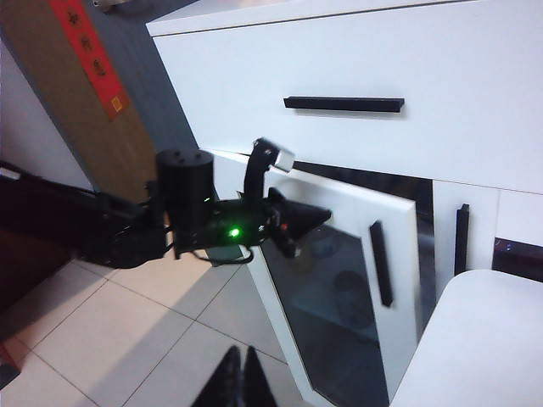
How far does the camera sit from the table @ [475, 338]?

40.4 centimeters.

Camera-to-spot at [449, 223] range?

47.0 centimeters.

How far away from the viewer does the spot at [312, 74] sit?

45.2 centimeters.

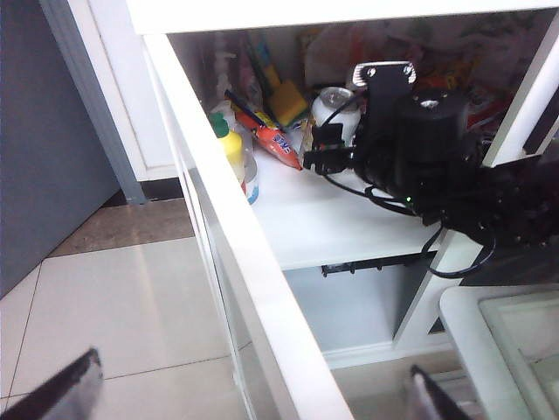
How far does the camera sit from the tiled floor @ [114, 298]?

124.3 centimeters.

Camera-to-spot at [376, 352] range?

104.3 centimeters.

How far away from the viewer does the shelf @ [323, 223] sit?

73.5 centimeters.

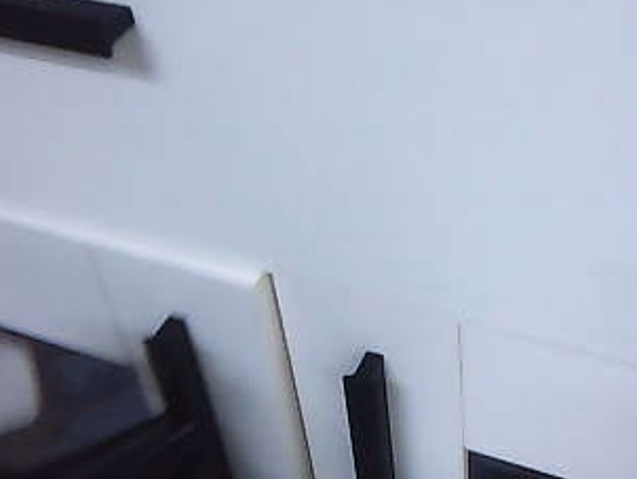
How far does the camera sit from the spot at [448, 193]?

27.5 centimeters.

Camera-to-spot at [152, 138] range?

31.7 centimeters.

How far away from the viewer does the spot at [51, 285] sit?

40.8 centimeters.

